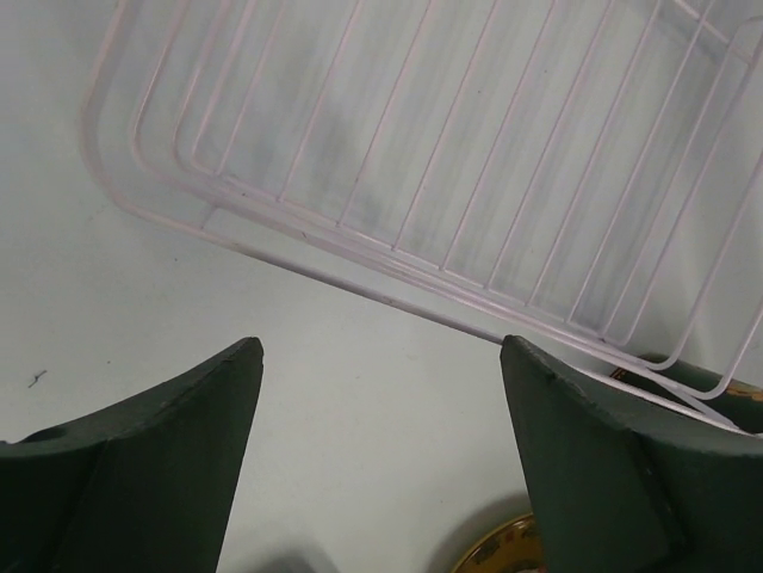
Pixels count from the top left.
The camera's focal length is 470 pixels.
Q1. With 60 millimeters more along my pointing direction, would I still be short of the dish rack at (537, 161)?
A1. Yes

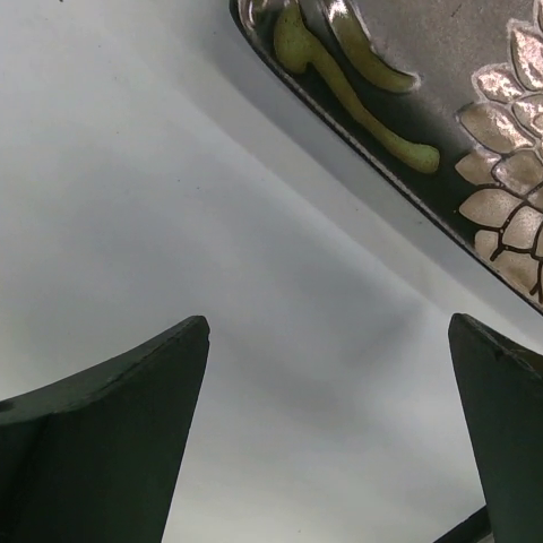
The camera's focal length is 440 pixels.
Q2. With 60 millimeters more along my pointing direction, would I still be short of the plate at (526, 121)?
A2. No

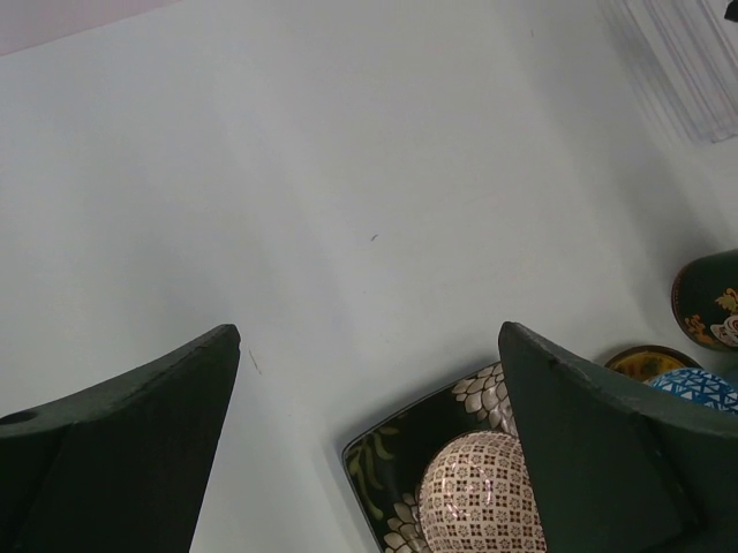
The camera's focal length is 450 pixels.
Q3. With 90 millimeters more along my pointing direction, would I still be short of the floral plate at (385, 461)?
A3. No

